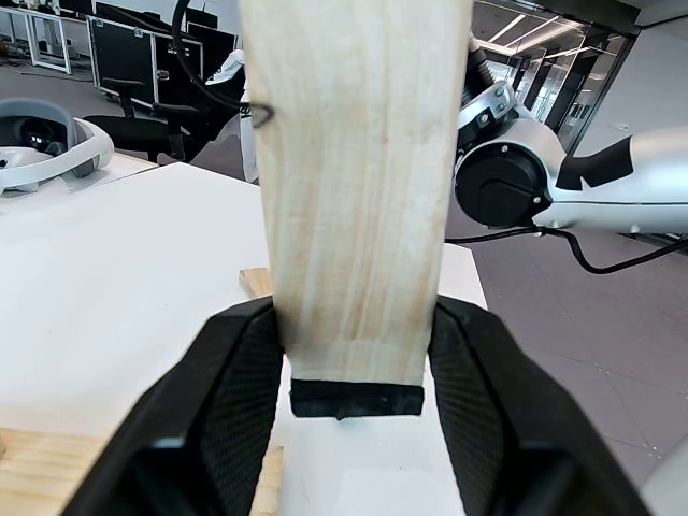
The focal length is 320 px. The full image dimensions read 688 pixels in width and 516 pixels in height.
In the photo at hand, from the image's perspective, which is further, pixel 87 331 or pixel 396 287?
pixel 87 331

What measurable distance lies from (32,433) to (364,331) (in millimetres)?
258

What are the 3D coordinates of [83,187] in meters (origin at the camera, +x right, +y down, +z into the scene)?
(-0.448, -0.158, 0.545)

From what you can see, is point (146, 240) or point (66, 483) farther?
point (146, 240)

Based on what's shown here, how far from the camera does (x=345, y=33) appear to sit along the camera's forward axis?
65mm

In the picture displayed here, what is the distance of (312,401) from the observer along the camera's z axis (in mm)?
99

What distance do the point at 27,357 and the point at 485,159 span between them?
0.422 metres

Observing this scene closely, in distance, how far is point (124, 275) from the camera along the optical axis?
0.391 m

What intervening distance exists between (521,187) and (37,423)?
413 mm

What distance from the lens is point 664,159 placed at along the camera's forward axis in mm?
231

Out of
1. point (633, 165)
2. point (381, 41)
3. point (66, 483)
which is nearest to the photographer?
point (381, 41)

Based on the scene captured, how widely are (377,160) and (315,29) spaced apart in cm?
2.8

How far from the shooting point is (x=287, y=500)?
9.23 inches

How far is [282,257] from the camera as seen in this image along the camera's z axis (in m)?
0.082

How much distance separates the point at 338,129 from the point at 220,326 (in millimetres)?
51

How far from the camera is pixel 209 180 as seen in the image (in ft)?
2.269

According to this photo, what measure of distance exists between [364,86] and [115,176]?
0.708 m

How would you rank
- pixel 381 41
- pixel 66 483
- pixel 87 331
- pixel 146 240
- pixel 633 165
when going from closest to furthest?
pixel 381 41 → pixel 66 483 → pixel 633 165 → pixel 87 331 → pixel 146 240

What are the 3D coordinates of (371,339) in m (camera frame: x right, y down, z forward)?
(0.006, 0.016, 0.090)

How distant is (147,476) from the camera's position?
0.163 ft

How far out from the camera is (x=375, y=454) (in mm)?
278

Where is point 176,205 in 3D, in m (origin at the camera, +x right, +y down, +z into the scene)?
(-0.302, -0.131, 0.564)

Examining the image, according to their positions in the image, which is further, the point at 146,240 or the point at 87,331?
the point at 146,240
